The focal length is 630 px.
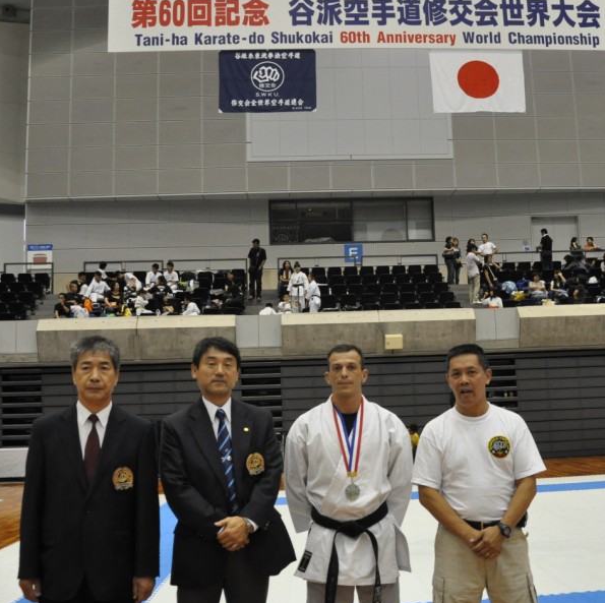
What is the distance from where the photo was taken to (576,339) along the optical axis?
14.4 m

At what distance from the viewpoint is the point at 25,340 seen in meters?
14.1

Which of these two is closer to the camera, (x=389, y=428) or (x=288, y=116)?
(x=389, y=428)

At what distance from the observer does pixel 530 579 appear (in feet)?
11.0

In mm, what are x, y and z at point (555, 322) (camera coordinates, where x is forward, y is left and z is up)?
(14347, -5720, -482)

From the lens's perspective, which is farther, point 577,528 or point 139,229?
point 139,229

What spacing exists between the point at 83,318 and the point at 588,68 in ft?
59.1

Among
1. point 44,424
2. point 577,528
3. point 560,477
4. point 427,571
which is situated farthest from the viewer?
point 560,477

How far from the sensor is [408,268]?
61.2 feet

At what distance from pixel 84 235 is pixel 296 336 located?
33.2ft

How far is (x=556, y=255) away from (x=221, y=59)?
1375cm

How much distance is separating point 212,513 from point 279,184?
1787 centimetres

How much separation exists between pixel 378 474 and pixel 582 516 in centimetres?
541

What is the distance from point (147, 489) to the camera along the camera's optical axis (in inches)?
125

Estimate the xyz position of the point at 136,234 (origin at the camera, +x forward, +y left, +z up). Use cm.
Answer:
(2095, 547, 222)

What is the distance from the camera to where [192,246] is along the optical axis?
20986 mm

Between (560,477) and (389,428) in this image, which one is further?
(560,477)

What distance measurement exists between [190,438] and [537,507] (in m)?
6.36

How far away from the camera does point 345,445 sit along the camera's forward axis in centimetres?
347

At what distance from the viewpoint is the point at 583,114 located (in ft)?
69.3

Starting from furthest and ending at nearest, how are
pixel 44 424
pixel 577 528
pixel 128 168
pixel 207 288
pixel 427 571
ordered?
1. pixel 128 168
2. pixel 207 288
3. pixel 577 528
4. pixel 427 571
5. pixel 44 424

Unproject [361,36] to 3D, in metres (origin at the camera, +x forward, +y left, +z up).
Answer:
(11.22, -1.04, 4.69)

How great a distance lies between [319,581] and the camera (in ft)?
11.0
